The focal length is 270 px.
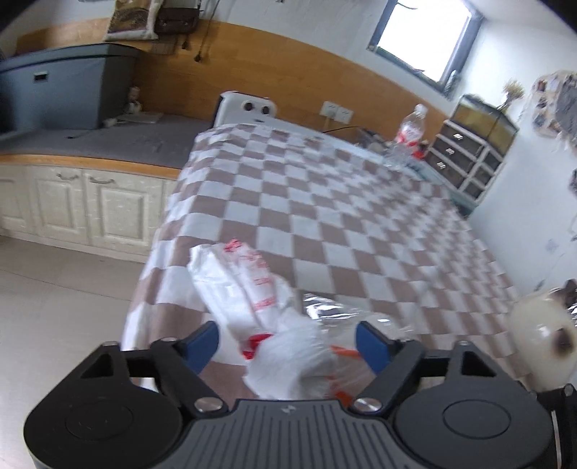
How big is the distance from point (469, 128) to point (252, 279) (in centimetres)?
135.8

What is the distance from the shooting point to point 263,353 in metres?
0.124

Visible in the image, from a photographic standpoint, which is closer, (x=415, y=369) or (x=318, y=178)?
(x=415, y=369)

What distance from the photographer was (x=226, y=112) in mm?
852

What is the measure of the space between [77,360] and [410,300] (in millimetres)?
995

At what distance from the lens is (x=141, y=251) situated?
3.390 feet

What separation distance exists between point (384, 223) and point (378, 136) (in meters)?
1.148

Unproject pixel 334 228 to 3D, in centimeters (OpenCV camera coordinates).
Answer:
(5.8, -4.4, 33.7)

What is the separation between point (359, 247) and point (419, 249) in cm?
13.5

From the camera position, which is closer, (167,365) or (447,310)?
(167,365)

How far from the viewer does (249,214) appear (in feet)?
0.973

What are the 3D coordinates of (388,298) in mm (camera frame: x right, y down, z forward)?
(106, 36, 271)

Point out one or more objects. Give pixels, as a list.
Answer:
- clear bag (332,314)
- dark grey box (69,90)

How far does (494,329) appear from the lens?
0.305 meters

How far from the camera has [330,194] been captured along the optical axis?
1.367 feet

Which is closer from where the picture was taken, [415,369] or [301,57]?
[415,369]

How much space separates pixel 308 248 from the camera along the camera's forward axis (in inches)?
11.30

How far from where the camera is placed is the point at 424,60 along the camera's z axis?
1122mm
